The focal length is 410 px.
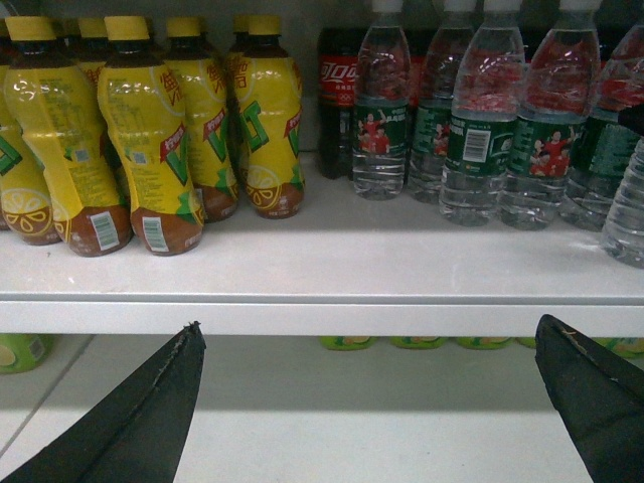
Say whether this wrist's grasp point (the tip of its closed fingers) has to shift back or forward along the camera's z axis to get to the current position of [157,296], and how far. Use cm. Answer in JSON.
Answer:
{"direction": "forward", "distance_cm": 24.9}

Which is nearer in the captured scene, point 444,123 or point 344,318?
point 344,318

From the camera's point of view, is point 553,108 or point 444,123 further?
point 444,123

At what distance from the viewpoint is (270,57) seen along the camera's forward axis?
0.383 meters

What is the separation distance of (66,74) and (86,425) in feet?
1.167

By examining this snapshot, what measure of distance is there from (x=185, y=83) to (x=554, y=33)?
0.341 meters

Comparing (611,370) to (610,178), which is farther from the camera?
(610,178)

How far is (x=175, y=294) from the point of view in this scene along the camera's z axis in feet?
1.141

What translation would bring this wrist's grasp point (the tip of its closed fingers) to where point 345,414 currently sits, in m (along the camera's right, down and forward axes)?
(0.012, 0.198, 0.445)

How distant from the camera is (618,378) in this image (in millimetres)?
76

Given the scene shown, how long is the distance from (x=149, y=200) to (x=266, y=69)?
16.4 cm

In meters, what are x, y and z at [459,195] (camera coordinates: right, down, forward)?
(0.139, -0.060, 0.436)

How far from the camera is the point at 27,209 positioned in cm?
39.2

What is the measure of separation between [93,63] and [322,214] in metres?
0.270

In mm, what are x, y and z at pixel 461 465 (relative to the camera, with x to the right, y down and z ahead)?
(157, 258, 482)

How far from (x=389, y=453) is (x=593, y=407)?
1.538 feet

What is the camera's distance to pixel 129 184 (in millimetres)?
369

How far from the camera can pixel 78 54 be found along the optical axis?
36.8 centimetres

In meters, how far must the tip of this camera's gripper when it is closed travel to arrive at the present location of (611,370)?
0.051

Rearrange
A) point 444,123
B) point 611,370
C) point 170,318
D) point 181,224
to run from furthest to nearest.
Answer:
point 444,123
point 181,224
point 170,318
point 611,370

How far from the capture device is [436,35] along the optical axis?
429 mm

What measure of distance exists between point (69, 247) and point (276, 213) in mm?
216

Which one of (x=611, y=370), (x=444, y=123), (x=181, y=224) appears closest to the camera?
(x=611, y=370)

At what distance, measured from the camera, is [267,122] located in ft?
1.324

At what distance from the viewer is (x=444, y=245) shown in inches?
16.50

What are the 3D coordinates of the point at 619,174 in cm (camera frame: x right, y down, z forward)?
(28.7, -7.7, 39.8)

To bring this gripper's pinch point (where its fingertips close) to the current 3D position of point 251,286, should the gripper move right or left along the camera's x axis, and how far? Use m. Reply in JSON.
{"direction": "left", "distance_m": 0.079}
